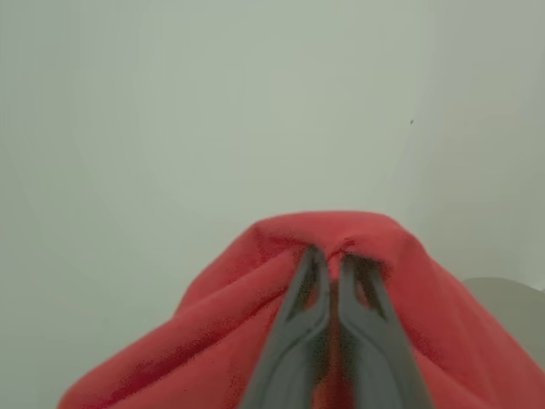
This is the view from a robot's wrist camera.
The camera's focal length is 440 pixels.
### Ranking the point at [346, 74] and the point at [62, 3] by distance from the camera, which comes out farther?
the point at [346, 74]

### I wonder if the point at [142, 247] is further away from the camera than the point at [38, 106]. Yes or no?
yes

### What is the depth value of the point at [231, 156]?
roughly 0.416 m

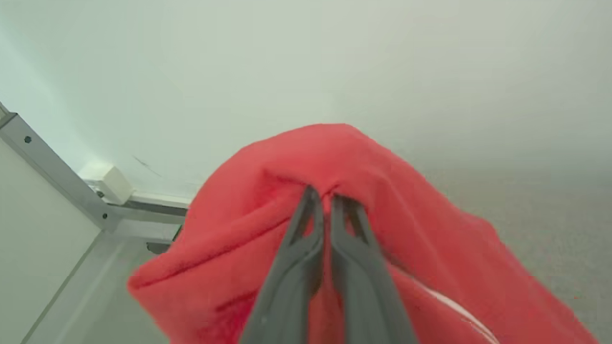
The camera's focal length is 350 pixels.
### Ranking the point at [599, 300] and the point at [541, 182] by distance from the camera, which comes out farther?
the point at [541, 182]

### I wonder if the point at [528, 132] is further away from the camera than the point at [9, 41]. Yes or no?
no

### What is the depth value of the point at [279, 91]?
roughly 0.453 m

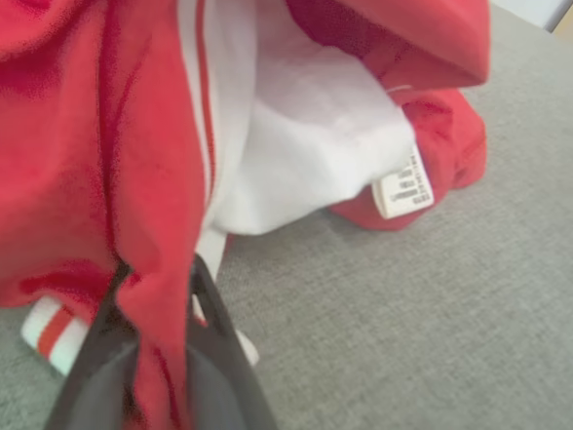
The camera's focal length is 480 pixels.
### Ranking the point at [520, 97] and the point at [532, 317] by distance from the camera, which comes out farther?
the point at [520, 97]

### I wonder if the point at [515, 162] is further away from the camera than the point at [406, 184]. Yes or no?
yes

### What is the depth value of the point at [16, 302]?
roughly 0.087 m

